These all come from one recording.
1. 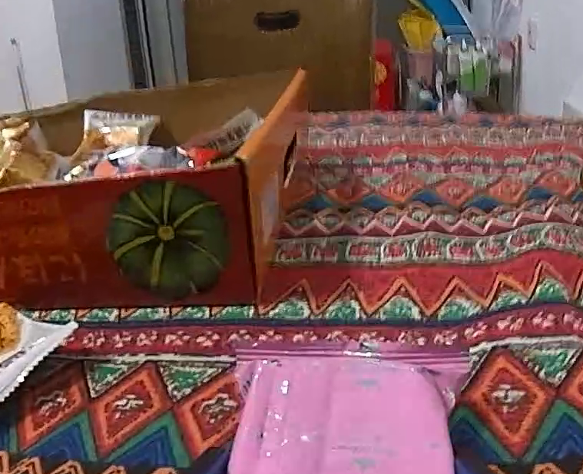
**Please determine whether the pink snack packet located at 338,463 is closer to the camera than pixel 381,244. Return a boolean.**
True

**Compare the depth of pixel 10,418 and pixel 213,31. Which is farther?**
pixel 213,31

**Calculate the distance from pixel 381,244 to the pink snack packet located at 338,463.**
Just about 7.5 inches.

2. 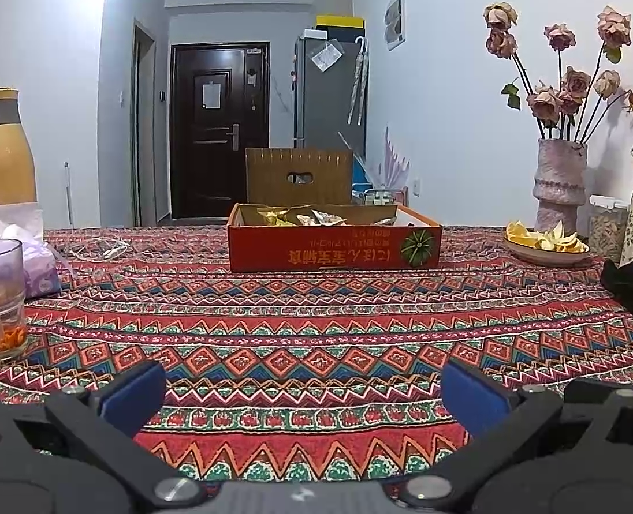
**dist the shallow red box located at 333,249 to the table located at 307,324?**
Approximately 7.9 inches.

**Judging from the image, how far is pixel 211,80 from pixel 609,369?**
Estimated: 197.8 inches.

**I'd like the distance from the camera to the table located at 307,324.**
That's 17.9 inches.

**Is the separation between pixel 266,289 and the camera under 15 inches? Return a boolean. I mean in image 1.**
True

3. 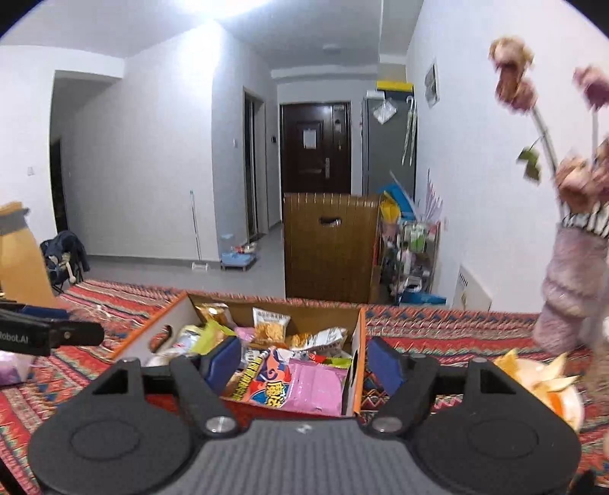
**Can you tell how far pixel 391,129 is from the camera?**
Its depth is about 97.3 inches.

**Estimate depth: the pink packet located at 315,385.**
Close to 12.3 inches.

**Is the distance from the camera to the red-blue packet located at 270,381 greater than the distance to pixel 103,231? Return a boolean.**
False

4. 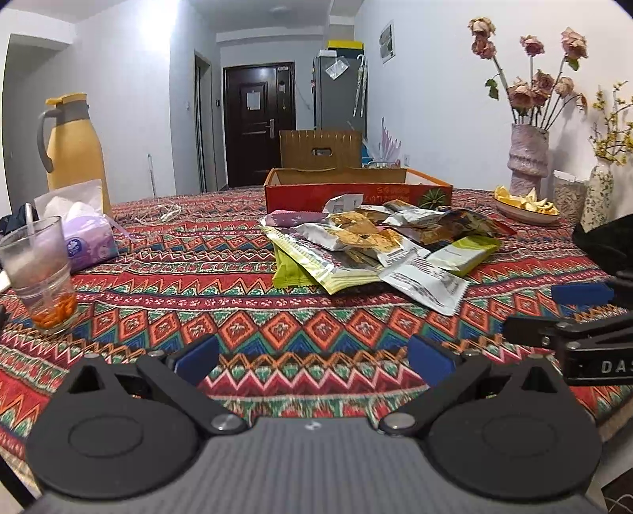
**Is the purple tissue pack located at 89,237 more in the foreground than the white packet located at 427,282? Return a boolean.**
False

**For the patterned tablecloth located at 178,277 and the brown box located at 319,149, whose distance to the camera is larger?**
The brown box is more distant.

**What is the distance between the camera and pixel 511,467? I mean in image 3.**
The depth is 1.3 inches.

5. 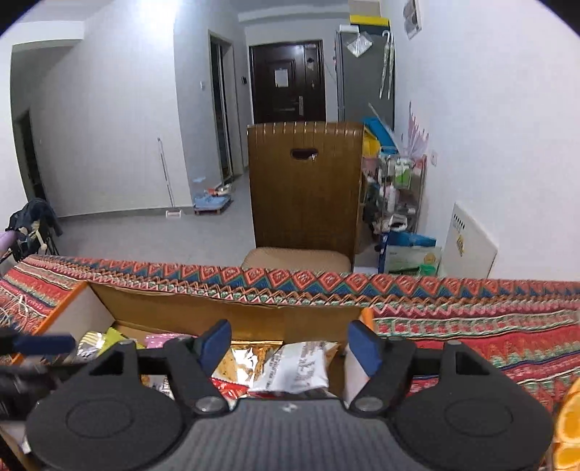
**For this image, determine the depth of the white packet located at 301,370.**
Its depth is about 7.8 inches.

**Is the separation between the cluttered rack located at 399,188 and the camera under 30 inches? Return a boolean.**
False

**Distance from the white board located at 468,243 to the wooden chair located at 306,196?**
Somewhere around 26.3 inches.

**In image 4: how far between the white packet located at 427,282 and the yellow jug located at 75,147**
It's about 24.7 inches.

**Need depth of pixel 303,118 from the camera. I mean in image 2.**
About 127.4 inches.

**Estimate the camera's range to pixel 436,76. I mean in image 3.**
Approximately 58.4 inches.

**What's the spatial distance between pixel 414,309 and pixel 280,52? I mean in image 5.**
Straight line: 176.2 inches.

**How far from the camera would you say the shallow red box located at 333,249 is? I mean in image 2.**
About 25.0 inches.

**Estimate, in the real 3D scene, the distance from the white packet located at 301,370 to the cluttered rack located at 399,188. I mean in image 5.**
That's roughly 59.9 inches.

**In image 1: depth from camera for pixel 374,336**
Looks like 9.1 inches.

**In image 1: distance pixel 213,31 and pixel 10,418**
Close to 40.4 inches.

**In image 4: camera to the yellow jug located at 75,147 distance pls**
I'd say 15.5 inches.

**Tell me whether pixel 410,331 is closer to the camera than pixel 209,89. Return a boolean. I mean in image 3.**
True

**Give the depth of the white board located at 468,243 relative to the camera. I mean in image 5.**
35.8 inches or so.

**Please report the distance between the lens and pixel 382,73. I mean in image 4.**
The depth is 85.9 inches.

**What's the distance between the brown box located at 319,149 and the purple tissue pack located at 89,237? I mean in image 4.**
45.3 inches

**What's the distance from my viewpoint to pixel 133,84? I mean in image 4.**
Roughly 82.0 inches from the viewpoint.

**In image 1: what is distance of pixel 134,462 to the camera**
Looks like 7.1 inches.

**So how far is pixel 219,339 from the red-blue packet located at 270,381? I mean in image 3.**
Around 4.4 inches, point to point.

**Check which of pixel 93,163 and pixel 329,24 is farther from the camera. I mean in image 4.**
Pixel 329,24 lies farther out.

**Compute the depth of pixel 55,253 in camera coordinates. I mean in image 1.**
Maybe 10.2 inches.

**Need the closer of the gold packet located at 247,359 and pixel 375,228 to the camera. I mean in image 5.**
The gold packet located at 247,359 is in front.

